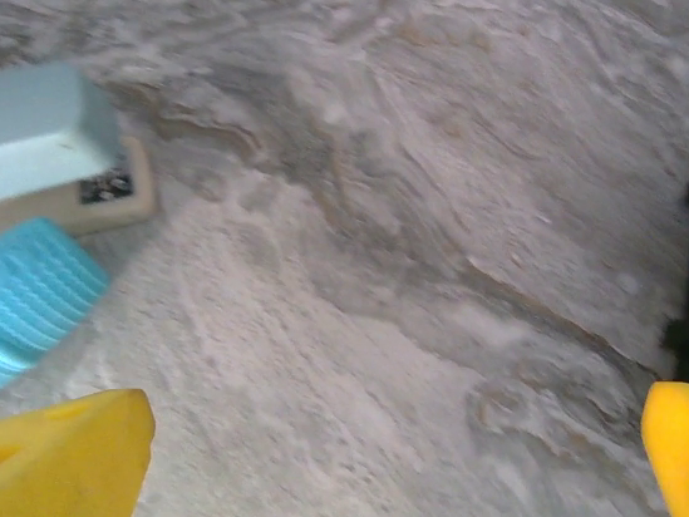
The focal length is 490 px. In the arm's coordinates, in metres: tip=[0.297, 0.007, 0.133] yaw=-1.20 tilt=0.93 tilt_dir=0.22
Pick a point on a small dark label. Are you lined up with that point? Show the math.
Small dark label: pixel (106, 187)
Going straight down, the gripper lands at: (335, 448)
Offset right in the picture ≈ -0.107 m
Offset up in the picture ≈ 0.101 m
Picture right, in the arm's axes = (cos(yaw), sin(yaw)) = (cos(-1.20), sin(-1.20)) = (0.362, -0.932)
Picture up, in the arm's axes = (-sin(yaw), cos(yaw)) = (0.932, 0.362)
Move = offset right × picture right + offset up × picture up = -0.107 × (0.362, -0.932) + 0.101 × (0.932, 0.362) = (0.055, 0.136) m
Goal = tip + move = (0.297, 0.007) + (0.055, 0.136) = (0.352, 0.143) m
Length of the move = √(0.055² + 0.136²) = 0.147 m
Lined up (within 0.02 m)? 0.147 ≥ 0.02, so no
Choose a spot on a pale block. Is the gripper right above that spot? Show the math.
Pale block: pixel (30, 128)
Going straight down, the gripper lands at: (335, 448)
Offset right in the picture ≈ -0.115 m
Offset up in the picture ≈ 0.094 m
Picture right, in the arm's axes = (cos(yaw), sin(yaw)) = (cos(-1.20), sin(-1.20)) = (0.362, -0.932)
Picture up, in the arm's axes = (-sin(yaw), cos(yaw)) = (0.932, 0.362)
Move = offset right × picture right + offset up × picture up = -0.115 × (0.362, -0.932) + 0.094 × (0.932, 0.362) = (0.046, 0.141) m
Goal = tip + move = (0.297, 0.007) + (0.046, 0.141) = (0.343, 0.148) m
Length of the move = √(0.046² + 0.141²) = 0.148 m
Lined up (within 0.02 m)? 0.148 ≥ 0.02, so no
